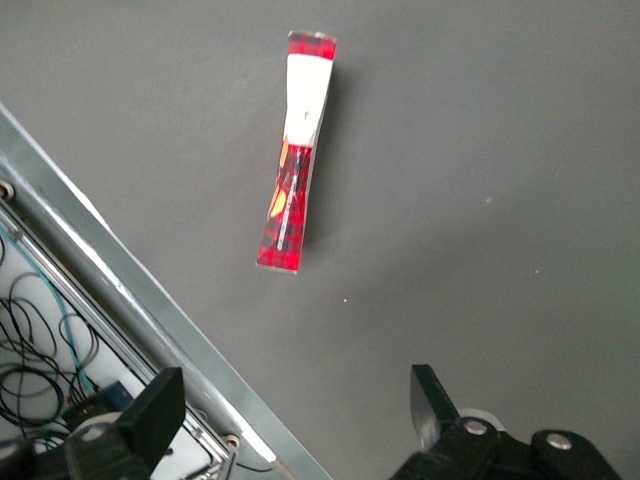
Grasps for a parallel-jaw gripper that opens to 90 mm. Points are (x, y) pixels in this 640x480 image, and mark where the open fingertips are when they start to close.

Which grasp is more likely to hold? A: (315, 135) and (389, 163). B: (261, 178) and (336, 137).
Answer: B

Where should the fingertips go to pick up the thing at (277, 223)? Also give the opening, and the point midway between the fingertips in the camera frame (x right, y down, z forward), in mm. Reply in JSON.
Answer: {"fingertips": [[271, 154], [325, 164]], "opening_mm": 52, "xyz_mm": [-23, -81, 366]}

